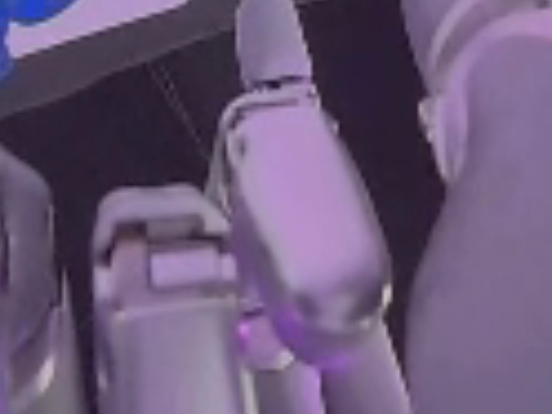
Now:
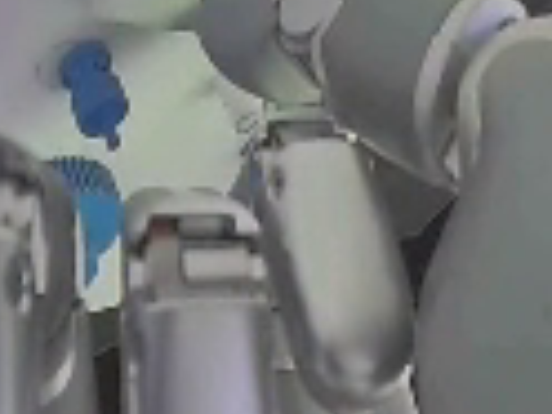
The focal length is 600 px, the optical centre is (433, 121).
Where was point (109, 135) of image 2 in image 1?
out of view
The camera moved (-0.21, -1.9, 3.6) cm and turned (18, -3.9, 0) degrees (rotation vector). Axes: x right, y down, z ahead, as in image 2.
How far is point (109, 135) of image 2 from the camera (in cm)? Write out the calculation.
In image 1: out of view, so can't triangulate
Depth ≈ 13.3 cm
